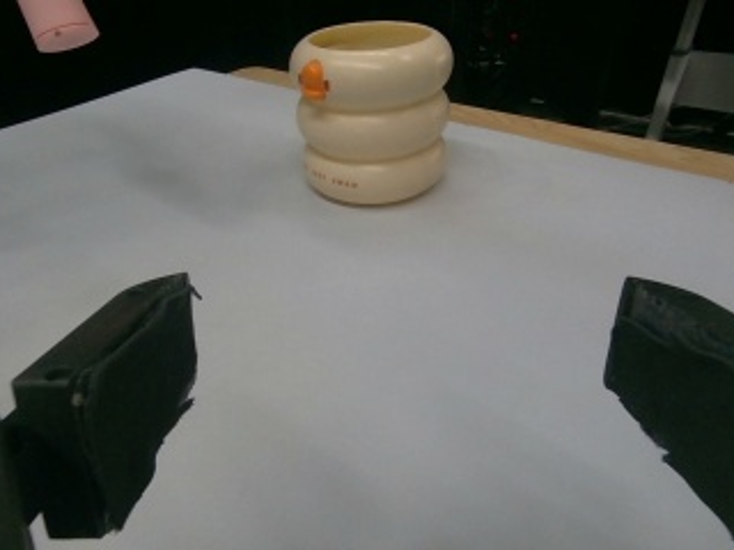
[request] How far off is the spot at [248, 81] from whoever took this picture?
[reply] around 583 millimetres
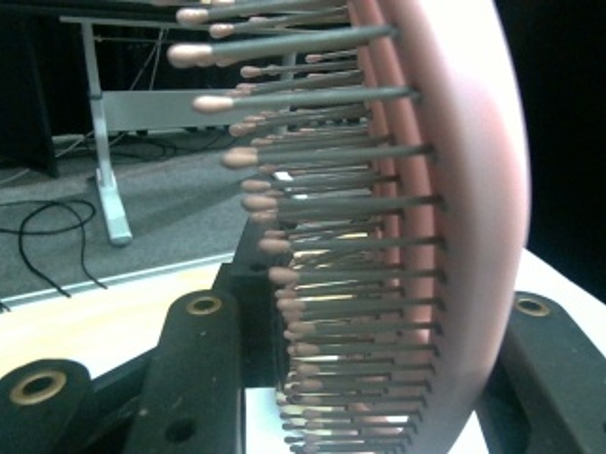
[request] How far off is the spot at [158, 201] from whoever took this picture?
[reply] around 1650 millimetres
